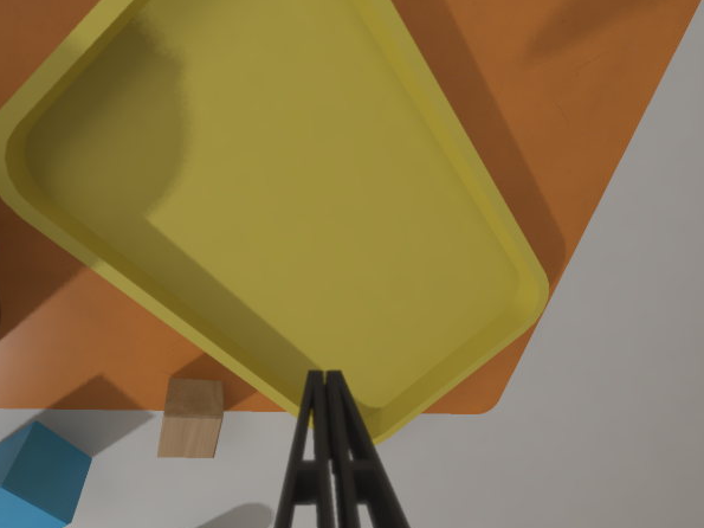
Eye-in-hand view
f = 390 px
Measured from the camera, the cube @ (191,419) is 190 millimetres away.
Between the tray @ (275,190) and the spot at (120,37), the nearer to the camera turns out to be the spot at (120,37).
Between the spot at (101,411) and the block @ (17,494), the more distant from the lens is the spot at (101,411).
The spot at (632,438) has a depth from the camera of 386 millimetres.
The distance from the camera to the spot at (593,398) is 341 millimetres.
